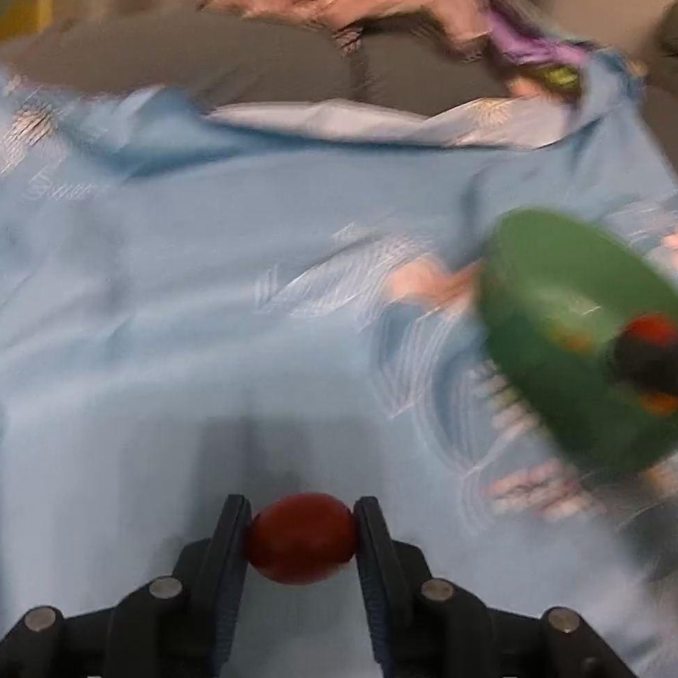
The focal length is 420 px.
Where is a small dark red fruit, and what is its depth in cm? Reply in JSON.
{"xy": [303, 539], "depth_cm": 10.0}
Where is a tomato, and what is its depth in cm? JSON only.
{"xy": [652, 332], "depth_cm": 10.6}
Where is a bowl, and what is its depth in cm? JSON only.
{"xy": [548, 283], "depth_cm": 29.5}
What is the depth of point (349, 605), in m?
0.162
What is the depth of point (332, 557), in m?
0.100
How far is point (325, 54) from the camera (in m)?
0.407
